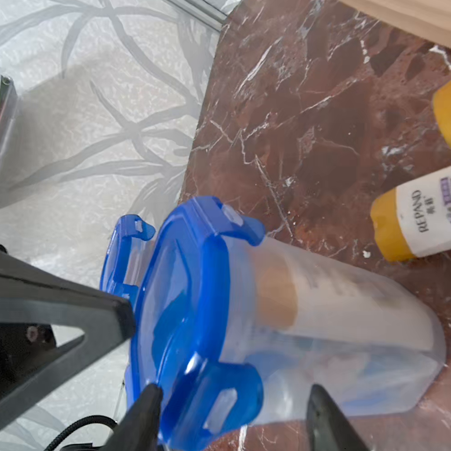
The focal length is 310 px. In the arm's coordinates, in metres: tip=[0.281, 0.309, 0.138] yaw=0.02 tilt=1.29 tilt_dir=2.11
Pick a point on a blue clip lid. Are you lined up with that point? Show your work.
Blue clip lid: pixel (127, 255)
Where the gripper would land if it went straight down: (233, 396)
Error right in the picture ≈ -0.148 m
Error up in the picture ≈ 0.099 m
Picture right, in the arm's axes = (cos(yaw), sin(yaw)) = (cos(0.02), sin(0.02)) = (1.000, 0.020)
Picture up, in the arm's axes = (-sin(yaw), cos(yaw)) = (-0.020, 1.000)
Move = error right × picture right + error up × picture up = -0.148 × (1.000, 0.020) + 0.099 × (-0.020, 1.000) = (-0.150, 0.096) m
Target = tip + move = (0.281, 0.309) + (-0.150, 0.096) = (0.131, 0.405) m
Length of the move = √((-0.150)² + 0.096²) = 0.178 m
Lined up (within 0.02 m)? 0.178 ≥ 0.02, so no
